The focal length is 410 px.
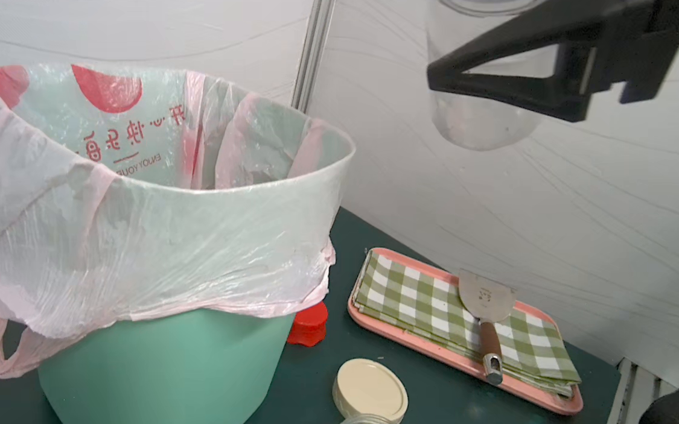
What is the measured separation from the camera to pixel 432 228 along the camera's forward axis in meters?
0.834

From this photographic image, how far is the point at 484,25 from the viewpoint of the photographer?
0.206 m

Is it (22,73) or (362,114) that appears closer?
(22,73)

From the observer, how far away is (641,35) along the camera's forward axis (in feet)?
0.623

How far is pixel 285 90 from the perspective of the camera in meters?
0.931

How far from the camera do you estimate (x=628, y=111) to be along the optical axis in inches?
25.17

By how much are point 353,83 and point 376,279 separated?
0.430m

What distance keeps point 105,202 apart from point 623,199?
0.700 meters

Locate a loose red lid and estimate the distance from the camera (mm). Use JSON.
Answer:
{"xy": [308, 324], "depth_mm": 467}

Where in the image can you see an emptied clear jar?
[475,120]

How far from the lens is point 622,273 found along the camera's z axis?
67.3 cm

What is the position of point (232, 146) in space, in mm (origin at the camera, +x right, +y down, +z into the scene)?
(-99, -55, 365)

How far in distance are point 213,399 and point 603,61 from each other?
0.280 metres

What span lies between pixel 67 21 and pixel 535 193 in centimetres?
73.4

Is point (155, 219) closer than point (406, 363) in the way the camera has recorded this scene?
Yes

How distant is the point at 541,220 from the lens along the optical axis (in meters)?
0.723

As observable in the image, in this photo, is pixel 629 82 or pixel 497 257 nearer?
pixel 629 82

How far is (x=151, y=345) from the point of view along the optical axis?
0.681 feet

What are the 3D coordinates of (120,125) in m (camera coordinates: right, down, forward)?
(-0.169, -0.062, 0.296)
